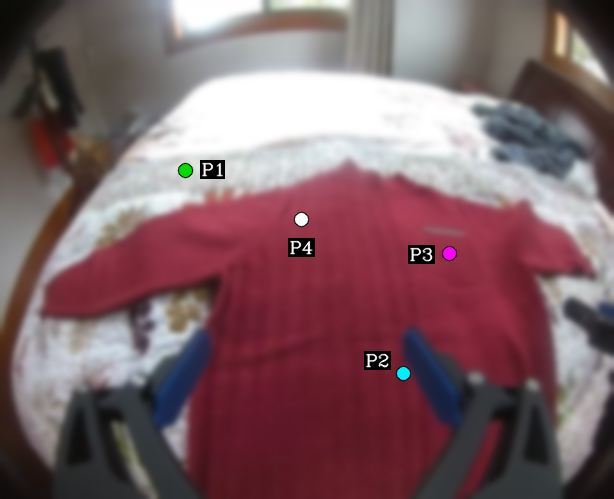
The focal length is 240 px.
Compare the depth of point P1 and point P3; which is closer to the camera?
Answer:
point P3
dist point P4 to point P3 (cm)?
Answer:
22.5 centimetres
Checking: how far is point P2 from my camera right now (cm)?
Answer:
20.6 centimetres
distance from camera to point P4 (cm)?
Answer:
33.5 centimetres
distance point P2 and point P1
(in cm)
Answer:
54.3 centimetres
